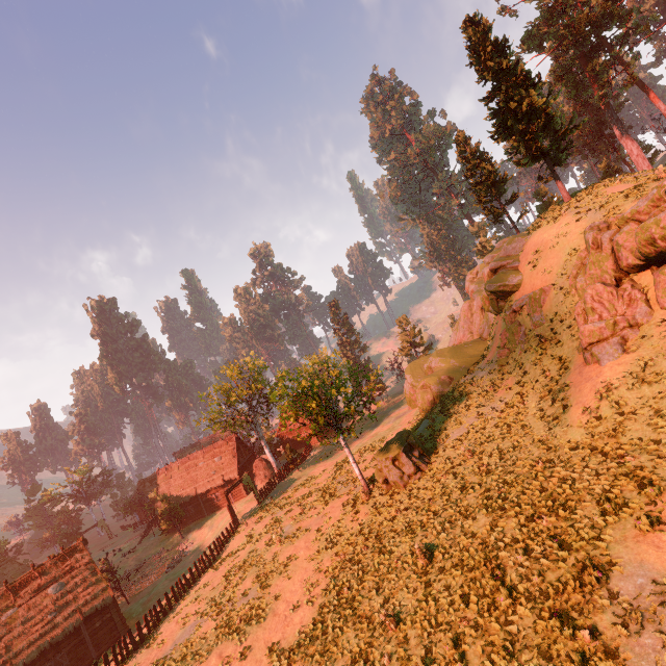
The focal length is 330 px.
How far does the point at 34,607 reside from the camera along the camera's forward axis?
25.6 metres

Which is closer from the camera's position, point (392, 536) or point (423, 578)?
point (423, 578)

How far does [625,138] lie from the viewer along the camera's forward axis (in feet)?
130

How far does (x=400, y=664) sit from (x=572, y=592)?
20.0 feet

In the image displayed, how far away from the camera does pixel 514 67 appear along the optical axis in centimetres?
2573

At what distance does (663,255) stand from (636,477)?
10064 mm

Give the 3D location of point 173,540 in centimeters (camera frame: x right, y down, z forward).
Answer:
(-2048, 2661, 4269)

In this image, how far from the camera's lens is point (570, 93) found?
46.8 meters

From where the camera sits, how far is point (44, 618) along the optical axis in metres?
25.2

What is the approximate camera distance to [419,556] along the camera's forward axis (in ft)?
48.4

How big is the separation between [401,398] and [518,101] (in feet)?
145

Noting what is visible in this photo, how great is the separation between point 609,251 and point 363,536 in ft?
67.6

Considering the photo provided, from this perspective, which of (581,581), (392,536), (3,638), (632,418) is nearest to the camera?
(581,581)

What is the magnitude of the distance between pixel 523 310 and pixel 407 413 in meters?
22.3

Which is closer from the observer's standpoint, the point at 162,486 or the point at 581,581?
the point at 581,581

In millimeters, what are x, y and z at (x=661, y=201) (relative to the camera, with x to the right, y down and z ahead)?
(14689, -5890, 14898)

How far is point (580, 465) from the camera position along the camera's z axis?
1295cm

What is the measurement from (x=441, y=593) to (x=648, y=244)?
16.9 meters

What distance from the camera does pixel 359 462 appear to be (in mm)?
33000

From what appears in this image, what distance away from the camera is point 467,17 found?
25.7 meters

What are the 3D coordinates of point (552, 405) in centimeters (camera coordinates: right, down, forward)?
(1121, 370, 1705)

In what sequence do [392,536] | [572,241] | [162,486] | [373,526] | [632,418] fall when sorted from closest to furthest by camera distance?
1. [632,418]
2. [392,536]
3. [373,526]
4. [572,241]
5. [162,486]

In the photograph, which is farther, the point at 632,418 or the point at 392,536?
the point at 392,536
